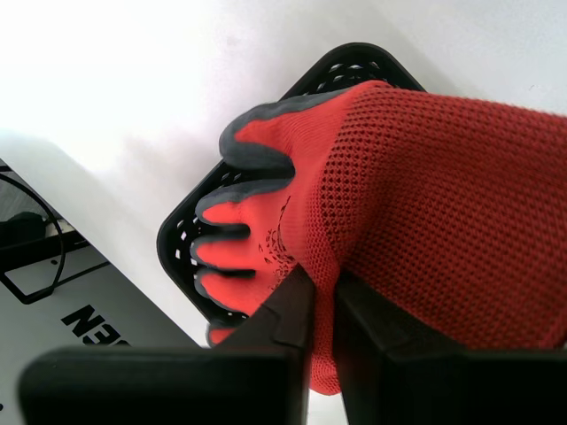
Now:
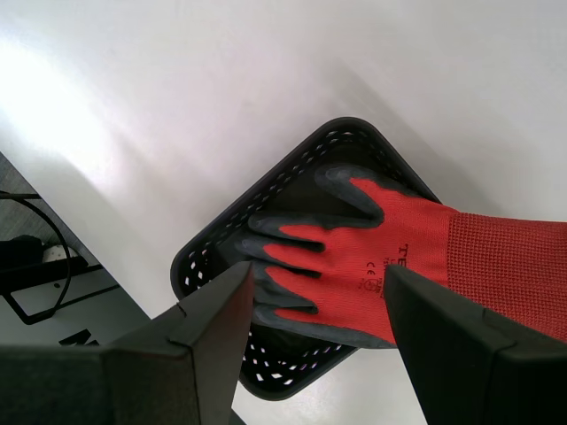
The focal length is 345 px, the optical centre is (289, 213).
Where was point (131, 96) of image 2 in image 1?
[95, 43]
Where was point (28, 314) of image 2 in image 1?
[26, 294]
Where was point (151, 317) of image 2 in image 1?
[147, 293]
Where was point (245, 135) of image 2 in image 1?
[232, 81]
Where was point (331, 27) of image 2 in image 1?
out of view
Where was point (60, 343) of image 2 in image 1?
[62, 321]
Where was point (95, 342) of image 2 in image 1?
[99, 317]
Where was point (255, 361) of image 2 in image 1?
hidden
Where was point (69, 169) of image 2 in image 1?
[37, 135]
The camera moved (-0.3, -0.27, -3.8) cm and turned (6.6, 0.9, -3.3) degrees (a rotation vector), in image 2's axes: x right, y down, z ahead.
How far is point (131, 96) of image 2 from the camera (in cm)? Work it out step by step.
Match in image 1: (95, 43)
Lens distortion: small
Without the rotation = (95, 43) rotated by (-6.6, -0.9, 3.3) degrees = (106, 78)
Shift in x = 106 - 131 = -25 px
Pixels from centre = 106 - 289 = -183 px
Depth = (focal length · move right - pixels from centre · move ahead) / shift = (345 · (-0.3) - (-183) · (-3.8)) / (-25) = (-103.5 - 695.4) / (-25) = -798.9 / (-25) = 32.0 cm
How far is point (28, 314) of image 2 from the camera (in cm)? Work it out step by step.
Match in image 1: (26, 294)
Lens distortion: small
Without the rotation = (26, 294) rotated by (-6.6, -0.9, 3.3) degrees = (3, 322)
Shift in x = 3 - 28 = -25 px
Pixels from centre = 3 - 289 = -286 px
Depth = (focal length · move right - pixels from centre · move ahead) / shift = (345 · (-0.3) - (-286) · (-3.8)) / (-25) = (-103.5 - 1086.8) / (-25) = -1190.3 / (-25) = 47.6 cm
